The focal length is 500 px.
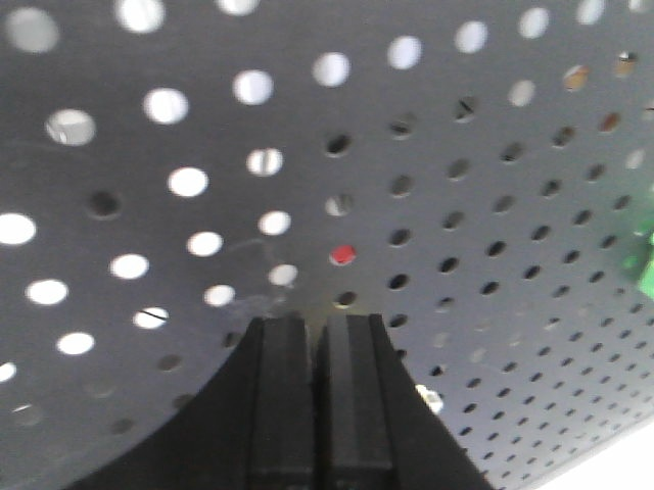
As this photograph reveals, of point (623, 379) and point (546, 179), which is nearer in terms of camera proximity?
point (546, 179)

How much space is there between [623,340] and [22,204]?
0.763ft

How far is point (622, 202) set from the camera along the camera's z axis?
164mm

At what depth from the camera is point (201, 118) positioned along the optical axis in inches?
3.98

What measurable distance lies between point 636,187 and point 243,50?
135 mm

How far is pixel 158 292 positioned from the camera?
0.12 metres

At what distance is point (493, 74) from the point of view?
119mm

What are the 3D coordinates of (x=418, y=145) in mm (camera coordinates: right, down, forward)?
(26, -19, 123)

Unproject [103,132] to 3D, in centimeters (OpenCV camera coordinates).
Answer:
(-3.9, -1.7, 9.6)

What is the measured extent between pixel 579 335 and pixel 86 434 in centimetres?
17.8

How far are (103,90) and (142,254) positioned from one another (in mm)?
37

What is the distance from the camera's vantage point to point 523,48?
0.12 meters

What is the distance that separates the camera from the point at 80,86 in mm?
90

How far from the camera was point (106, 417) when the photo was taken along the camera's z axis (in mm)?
130

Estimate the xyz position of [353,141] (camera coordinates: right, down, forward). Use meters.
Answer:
(0.009, -0.019, 0.116)

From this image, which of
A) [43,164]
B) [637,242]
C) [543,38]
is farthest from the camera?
[637,242]

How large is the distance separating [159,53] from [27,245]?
4.6 cm

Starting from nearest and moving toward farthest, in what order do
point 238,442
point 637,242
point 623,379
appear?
1. point 238,442
2. point 637,242
3. point 623,379

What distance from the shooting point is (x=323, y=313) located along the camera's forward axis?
0.463 ft

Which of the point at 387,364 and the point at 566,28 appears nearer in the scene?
the point at 387,364

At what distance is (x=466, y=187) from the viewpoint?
0.14m

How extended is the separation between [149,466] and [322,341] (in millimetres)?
45

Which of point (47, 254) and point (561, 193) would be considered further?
point (561, 193)
